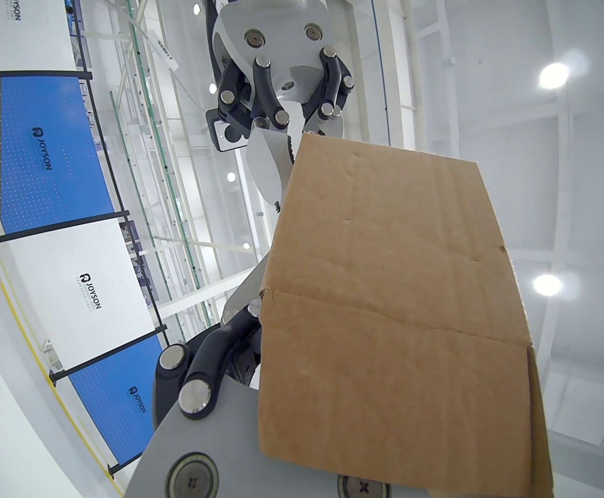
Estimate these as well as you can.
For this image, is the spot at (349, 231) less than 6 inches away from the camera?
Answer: Yes.
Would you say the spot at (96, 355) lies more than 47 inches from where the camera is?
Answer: Yes.
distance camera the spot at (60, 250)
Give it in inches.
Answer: Approximately 84.8 inches.
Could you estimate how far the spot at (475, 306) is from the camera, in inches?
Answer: 2.5 inches from the camera.
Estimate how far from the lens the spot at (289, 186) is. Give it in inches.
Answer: 3.5 inches, roughly.
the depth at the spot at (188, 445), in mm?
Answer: About 51 millimeters.
